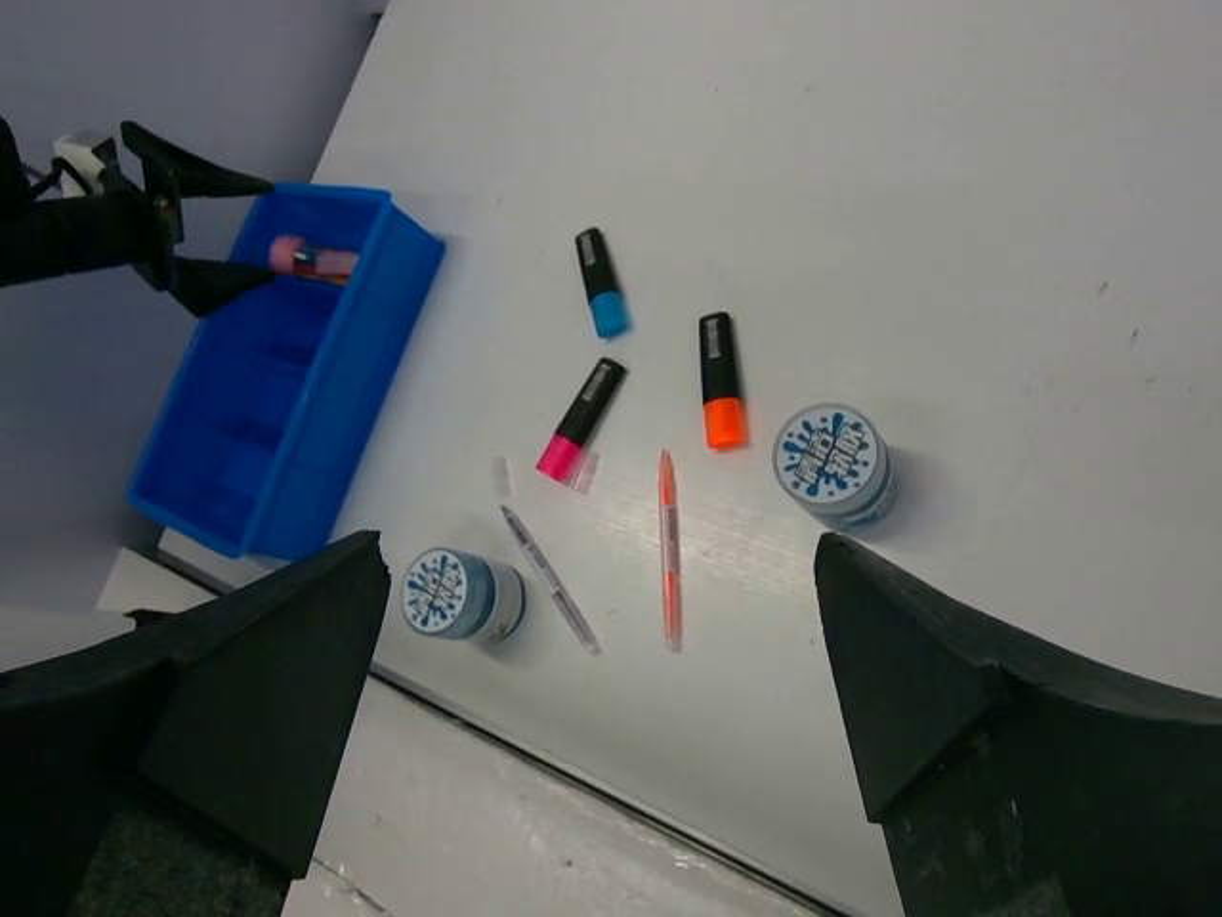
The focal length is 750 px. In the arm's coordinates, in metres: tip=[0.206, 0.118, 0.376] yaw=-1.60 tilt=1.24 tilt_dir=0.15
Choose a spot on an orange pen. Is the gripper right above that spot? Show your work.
Orange pen: pixel (669, 497)
Where the gripper would land: (890, 658)
Gap right in the picture ≈ -0.143 m
Gap up in the picture ≈ 0.117 m
Picture right, in the arm's axes = (cos(yaw), sin(yaw)) = (cos(-1.60), sin(-1.60)) = (-0.029, -1.000)
Picture up, in the arm's axes = (-sin(yaw), cos(yaw)) = (1.000, -0.029)
Move = gap right × picture right + gap up × picture up = -0.143 × (-0.029, -1.000) + 0.117 × (1.000, -0.029) = (0.121, 0.140) m
New position = tip + move = (0.206, 0.118) + (0.121, 0.140) = (0.327, 0.258) m
Length of the move = √(0.121² + 0.140²) = 0.185 m
Lined up (within 0.02 m)? 0.185 ≥ 0.02, so no
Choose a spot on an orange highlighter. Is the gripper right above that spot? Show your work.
Orange highlighter: pixel (718, 354)
Where the gripper would land: (890, 658)
Gap right in the picture ≈ -0.096 m
Gap up in the picture ≈ 0.215 m
Picture right, in the arm's axes = (cos(yaw), sin(yaw)) = (cos(-1.60), sin(-1.60)) = (-0.029, -1.000)
Picture up, in the arm's axes = (-sin(yaw), cos(yaw)) = (1.000, -0.029)
Move = gap right × picture right + gap up × picture up = -0.096 × (-0.029, -1.000) + 0.215 × (1.000, -0.029) = (0.218, 0.090) m
New position = tip + move = (0.206, 0.118) + (0.218, 0.090) = (0.424, 0.208) m
Length of the move = √(0.218² + 0.090²) = 0.236 m
Lined up (within 0.02 m)? 0.236 ≥ 0.02, so no
